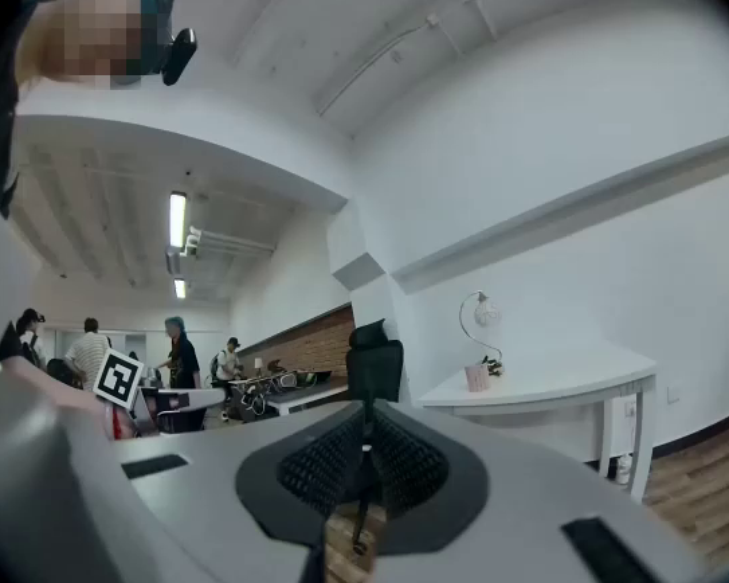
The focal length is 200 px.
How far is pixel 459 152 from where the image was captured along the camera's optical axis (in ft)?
3.660

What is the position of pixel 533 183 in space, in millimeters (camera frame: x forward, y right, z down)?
(802, 874, -580)

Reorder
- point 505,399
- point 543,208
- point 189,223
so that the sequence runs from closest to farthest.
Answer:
point 505,399, point 543,208, point 189,223

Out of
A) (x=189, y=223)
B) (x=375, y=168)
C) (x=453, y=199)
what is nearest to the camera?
(x=453, y=199)

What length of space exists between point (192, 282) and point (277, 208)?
3.320 meters

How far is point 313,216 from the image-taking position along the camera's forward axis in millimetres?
2477

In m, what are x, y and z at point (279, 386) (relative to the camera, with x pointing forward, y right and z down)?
(1.486, -0.693, 0.761)

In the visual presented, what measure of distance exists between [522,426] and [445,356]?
63.3cm

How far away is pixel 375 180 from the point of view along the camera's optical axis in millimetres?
1647

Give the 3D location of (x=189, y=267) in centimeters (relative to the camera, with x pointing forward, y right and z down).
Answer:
(349.0, -361.7, -52.6)

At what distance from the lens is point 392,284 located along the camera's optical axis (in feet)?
4.704

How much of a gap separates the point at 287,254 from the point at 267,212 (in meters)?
0.790

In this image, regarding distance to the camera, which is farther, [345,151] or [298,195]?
[345,151]

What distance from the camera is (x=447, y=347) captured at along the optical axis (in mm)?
1233

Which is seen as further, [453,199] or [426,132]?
[426,132]

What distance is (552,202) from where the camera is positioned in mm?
752

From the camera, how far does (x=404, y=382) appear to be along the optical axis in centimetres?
120.9

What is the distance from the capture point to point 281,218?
311.4 centimetres

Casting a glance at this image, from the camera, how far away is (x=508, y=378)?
0.671 m

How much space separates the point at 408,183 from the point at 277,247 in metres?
2.584

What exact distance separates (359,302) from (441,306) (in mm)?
630

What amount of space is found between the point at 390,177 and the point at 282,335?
103.23 inches

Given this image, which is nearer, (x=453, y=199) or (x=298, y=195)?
(x=453, y=199)
